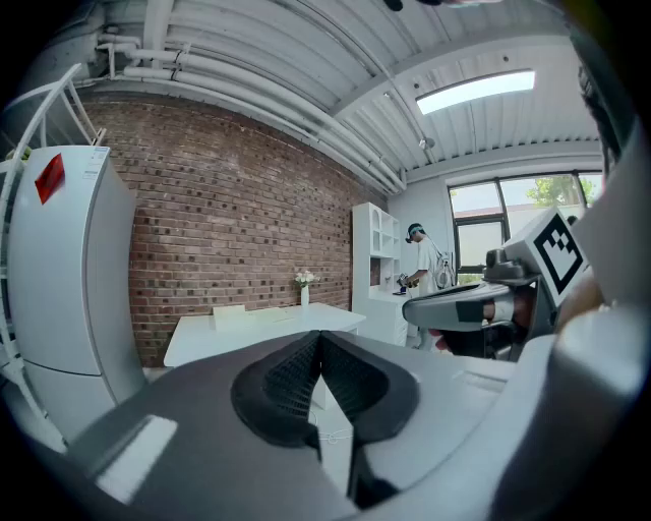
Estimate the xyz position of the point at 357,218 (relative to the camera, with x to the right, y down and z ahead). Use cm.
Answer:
(44.5, -53.3, 195.8)

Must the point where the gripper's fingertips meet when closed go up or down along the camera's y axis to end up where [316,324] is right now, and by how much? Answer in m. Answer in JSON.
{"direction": "down", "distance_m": 0.393}

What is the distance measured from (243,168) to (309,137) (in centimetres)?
85.3

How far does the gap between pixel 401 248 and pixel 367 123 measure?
2076 millimetres

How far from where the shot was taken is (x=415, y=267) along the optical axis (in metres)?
2.423

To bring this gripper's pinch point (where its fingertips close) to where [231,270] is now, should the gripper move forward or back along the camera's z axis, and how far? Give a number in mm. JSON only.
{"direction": "forward", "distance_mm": 967}

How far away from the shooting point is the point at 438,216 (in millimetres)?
2314

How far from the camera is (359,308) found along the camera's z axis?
187.2cm

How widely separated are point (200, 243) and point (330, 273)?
4.295 feet

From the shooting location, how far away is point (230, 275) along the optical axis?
106.8cm

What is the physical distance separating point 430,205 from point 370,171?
52.25 inches

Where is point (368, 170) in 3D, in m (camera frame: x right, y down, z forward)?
(0.718, -1.411, 2.203)

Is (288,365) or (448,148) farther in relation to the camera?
(448,148)

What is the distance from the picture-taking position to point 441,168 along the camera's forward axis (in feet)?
7.082

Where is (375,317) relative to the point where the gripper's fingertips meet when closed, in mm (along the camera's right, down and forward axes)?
(607, 648, 1582)

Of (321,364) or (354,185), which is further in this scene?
(354,185)

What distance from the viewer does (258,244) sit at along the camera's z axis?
4.047 ft

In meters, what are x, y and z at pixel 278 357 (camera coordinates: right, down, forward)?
(-0.024, 0.053, 0.071)

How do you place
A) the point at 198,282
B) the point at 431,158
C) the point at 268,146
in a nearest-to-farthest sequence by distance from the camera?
1. the point at 198,282
2. the point at 268,146
3. the point at 431,158

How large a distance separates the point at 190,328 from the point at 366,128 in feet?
9.176

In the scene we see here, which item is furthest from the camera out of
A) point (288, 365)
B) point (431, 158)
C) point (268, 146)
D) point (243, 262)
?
point (431, 158)

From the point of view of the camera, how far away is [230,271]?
1.071 meters

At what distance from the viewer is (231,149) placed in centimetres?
104.2

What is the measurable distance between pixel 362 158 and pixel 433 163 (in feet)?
5.395

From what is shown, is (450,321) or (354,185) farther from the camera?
(354,185)

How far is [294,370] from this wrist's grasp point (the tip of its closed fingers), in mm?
43

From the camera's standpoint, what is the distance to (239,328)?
2.677 ft
